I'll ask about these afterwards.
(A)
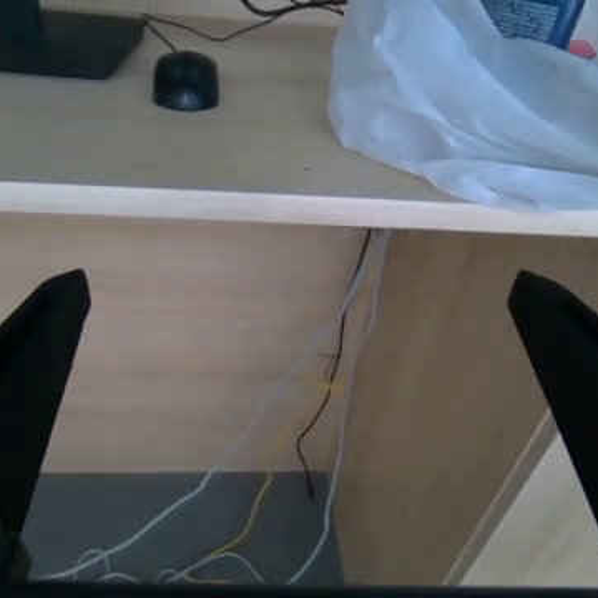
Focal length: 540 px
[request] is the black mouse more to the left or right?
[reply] Left
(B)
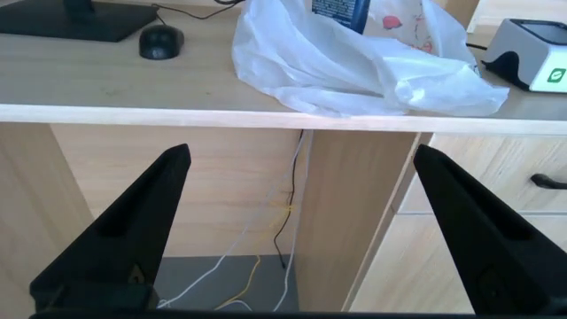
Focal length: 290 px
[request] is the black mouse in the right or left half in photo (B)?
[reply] Left
